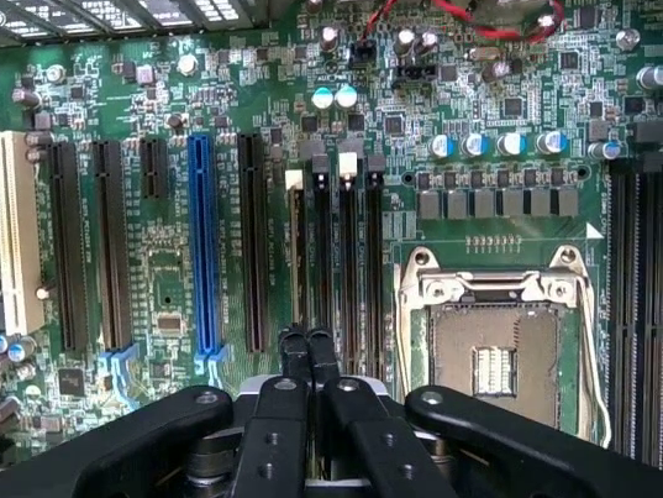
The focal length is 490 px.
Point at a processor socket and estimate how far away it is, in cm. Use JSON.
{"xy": [489, 352], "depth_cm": 19.5}
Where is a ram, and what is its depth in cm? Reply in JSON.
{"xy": [295, 267], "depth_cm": 19.2}
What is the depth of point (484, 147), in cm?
18.3
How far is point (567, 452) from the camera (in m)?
0.082
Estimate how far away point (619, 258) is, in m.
0.183
